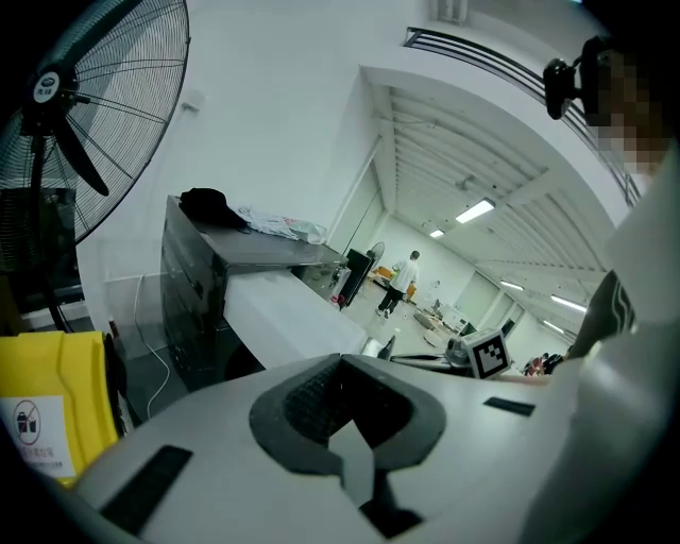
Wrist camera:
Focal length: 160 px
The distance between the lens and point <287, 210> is 1.3 meters.
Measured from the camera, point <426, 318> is 4.0 meters away.
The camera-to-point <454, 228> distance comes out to 3.6 meters.
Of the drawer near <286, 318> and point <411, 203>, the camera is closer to the drawer near <286, 318>.
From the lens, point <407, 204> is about 4.1 meters away.
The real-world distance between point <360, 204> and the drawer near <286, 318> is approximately 3.2 meters.
